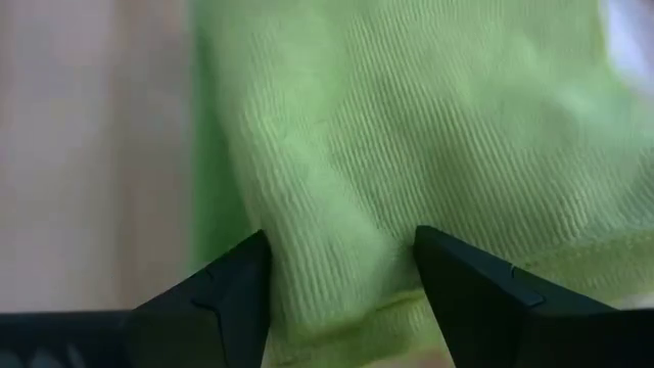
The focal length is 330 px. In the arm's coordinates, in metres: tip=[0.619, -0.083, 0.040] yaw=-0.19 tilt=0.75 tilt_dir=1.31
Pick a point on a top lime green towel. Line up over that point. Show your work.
Top lime green towel: pixel (347, 205)
Going straight down, the gripper lands at: (358, 239)
Offset right in the picture ~ -0.004 m
Offset up in the picture ~ 0.010 m
Picture right, in the arm's axes = (cos(yaw), sin(yaw)) = (cos(-0.19), sin(-0.19)) = (0.982, -0.189)
Picture up, in the arm's axes = (-sin(yaw), cos(yaw)) = (0.189, 0.982)
Move = offset right * picture right + offset up * picture up = -0.004 * (0.982, -0.189) + 0.010 * (0.189, 0.982) = (-0.002, 0.011) m
Goal = tip + move = (0.619, -0.083) + (-0.002, 0.011) = (0.617, -0.072) m
Length of the move = sqrt((-0.002)**2 + 0.011**2) = 0.011 m
Lined up before moving (within 0.02 m)? 0.011 < 0.02, so yes
